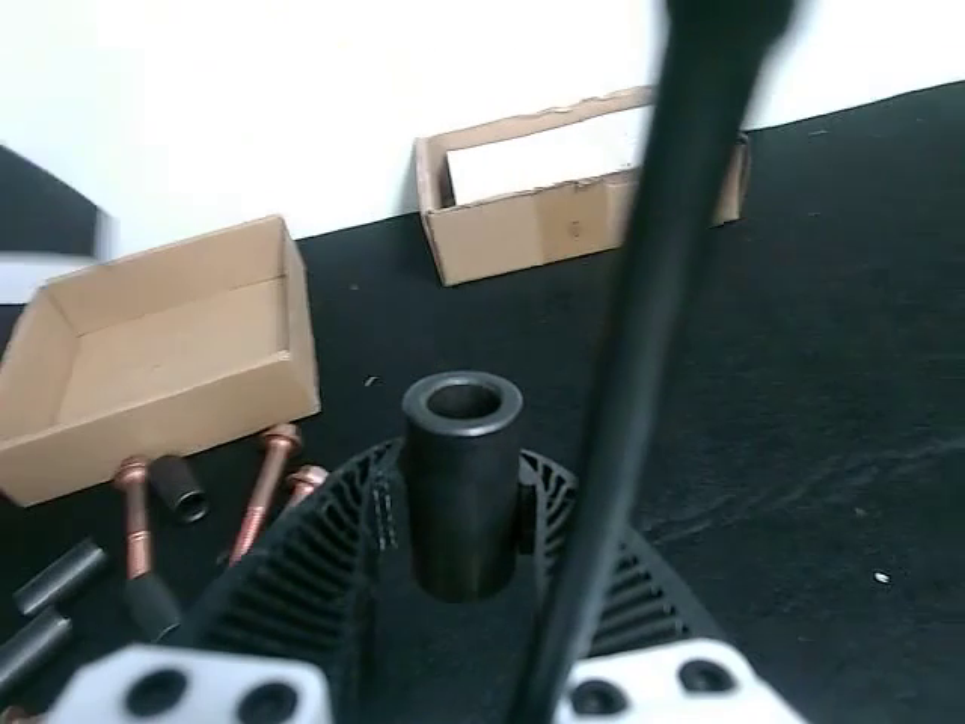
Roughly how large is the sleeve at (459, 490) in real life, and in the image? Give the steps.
Actual span ≈ 4.2 cm
Edges: (457, 602), (463, 371)
Apparent span = √((463 − 457)² + (602 − 371)²) = 231 px
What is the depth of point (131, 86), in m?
0.41
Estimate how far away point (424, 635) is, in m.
0.23
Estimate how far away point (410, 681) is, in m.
0.22
